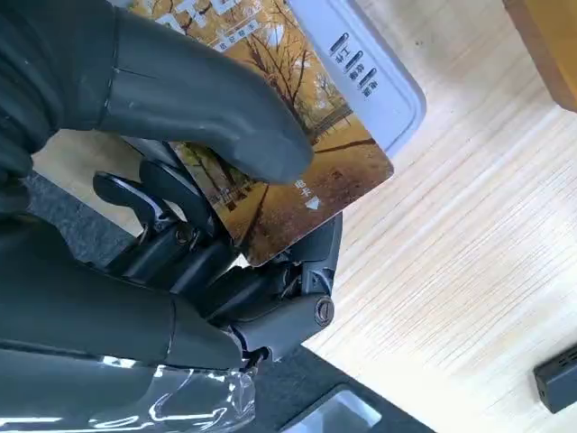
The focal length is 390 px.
Now find how far the spot at (334, 336) is from the card at (334, 179). Tell me briefly. Don't guess: give "NOT_FOUND" if it isn't shown. Answer: approx 17.5 cm
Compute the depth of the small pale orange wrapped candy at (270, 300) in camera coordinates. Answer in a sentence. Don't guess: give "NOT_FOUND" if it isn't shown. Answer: NOT_FOUND
How far is the spot at (294, 232) located from the spot at (352, 136)? Tell me briefly. Answer: Close to 3.7 cm.
What's the distance from my viewpoint to the spot at (260, 210)? Tell me briefly. Answer: Depth: 13.0 cm.
